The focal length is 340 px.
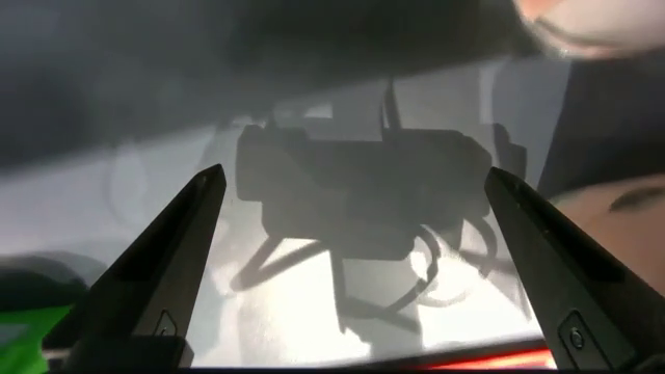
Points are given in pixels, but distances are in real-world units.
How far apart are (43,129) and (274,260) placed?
13.5 centimetres

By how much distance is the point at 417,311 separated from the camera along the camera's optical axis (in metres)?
0.17

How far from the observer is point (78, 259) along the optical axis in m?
0.18

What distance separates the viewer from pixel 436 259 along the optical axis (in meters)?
0.17

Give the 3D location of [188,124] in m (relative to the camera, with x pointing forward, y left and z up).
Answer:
(0.166, 0.070, 0.033)

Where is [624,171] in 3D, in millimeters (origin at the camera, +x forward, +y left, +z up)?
(157, -134, 9)

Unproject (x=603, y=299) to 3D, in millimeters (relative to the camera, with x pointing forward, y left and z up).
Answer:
(73, -58, -23)

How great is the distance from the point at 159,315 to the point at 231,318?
10.4 cm

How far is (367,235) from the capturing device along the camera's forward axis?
16.7 centimetres

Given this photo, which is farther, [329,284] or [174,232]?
[329,284]

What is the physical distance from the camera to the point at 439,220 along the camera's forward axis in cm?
16.4

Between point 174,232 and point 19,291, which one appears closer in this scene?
point 174,232

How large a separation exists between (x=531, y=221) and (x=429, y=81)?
84mm

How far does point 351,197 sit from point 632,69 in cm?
13.5

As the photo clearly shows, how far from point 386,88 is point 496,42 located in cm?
5.2

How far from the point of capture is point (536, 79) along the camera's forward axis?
0.504 ft

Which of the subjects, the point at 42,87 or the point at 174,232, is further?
the point at 42,87

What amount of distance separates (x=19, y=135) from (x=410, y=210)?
201mm

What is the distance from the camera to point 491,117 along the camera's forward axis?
15.7cm

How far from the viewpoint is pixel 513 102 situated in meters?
0.16

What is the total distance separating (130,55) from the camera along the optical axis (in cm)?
16.5
